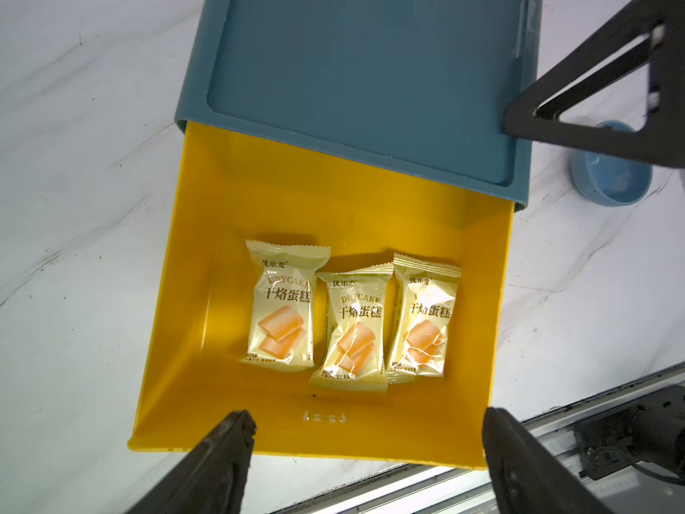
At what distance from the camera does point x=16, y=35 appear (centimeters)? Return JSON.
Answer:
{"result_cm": 33.3}
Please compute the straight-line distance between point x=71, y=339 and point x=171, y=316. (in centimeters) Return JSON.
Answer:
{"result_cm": 25.0}
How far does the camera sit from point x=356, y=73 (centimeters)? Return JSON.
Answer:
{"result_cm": 15.4}
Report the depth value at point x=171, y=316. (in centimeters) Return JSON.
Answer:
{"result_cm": 16.0}
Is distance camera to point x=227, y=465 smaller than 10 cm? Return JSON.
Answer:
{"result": true}
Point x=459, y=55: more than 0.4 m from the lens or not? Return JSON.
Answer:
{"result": false}
